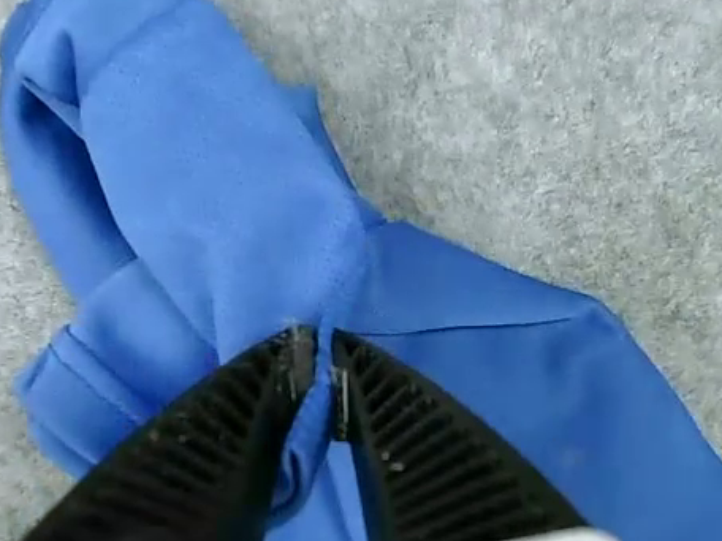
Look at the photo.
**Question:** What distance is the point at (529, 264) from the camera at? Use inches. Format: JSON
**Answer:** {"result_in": 9.1}

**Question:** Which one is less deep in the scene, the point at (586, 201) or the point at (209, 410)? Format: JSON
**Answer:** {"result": "point at (209, 410)"}

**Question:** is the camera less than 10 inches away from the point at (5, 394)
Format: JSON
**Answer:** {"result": true}

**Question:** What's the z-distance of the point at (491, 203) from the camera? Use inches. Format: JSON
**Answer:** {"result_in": 8.8}

